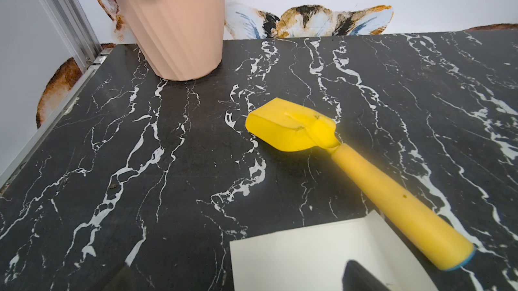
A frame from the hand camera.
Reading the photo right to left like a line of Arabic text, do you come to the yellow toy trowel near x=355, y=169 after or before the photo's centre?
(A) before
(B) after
A
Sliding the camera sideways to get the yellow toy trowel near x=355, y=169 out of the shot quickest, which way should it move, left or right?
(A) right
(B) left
B
